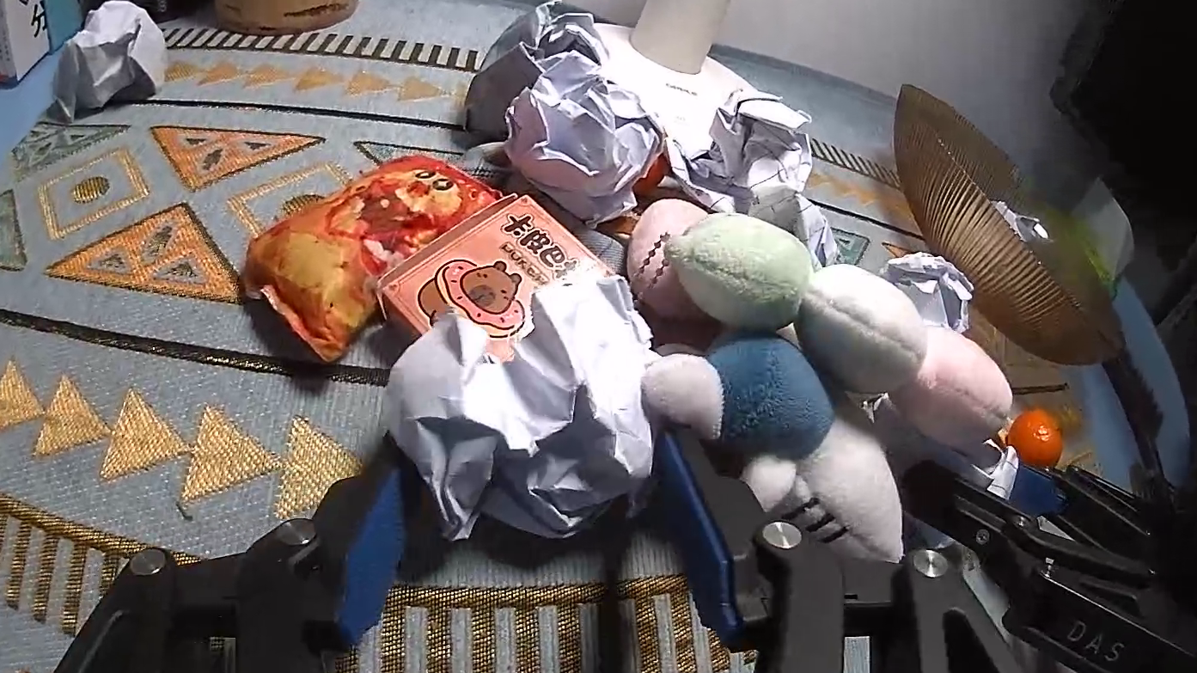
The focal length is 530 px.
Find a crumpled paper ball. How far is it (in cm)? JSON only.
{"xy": [532, 419], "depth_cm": 10.0}
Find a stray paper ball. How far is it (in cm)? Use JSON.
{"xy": [111, 58], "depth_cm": 16.3}
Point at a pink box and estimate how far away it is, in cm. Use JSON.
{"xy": [490, 272], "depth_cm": 14.6}
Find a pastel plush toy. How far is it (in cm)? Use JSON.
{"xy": [790, 341], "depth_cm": 11.8}
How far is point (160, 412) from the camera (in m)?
0.115
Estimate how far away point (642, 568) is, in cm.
12.5
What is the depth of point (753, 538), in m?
0.076
